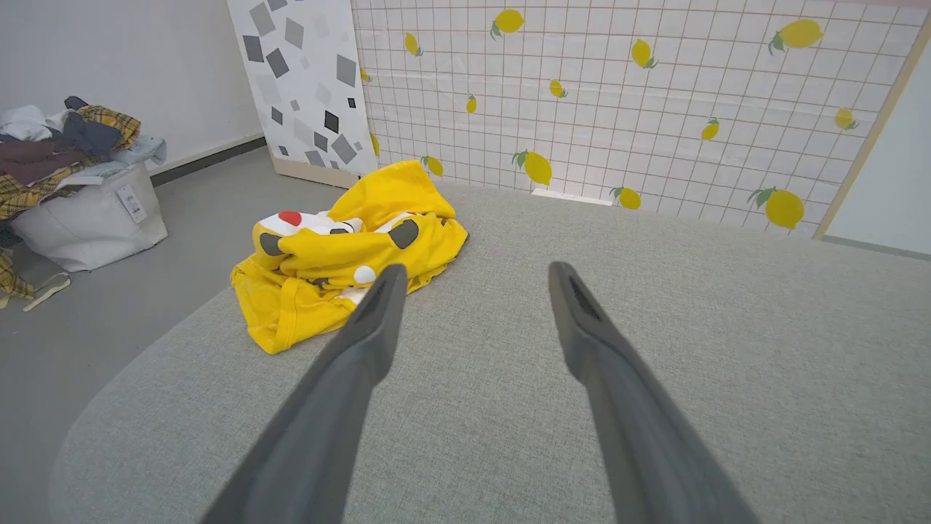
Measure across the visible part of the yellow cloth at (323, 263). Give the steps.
Physical size: about 23.0 cm
Edge pixels: (239, 300), (452, 209)
Size in the image = sqrt((452 - 239)^2 + (300 - 209)^2) = 232 px
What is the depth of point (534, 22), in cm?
82.3
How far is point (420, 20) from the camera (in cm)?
92.2
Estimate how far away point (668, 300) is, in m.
0.30
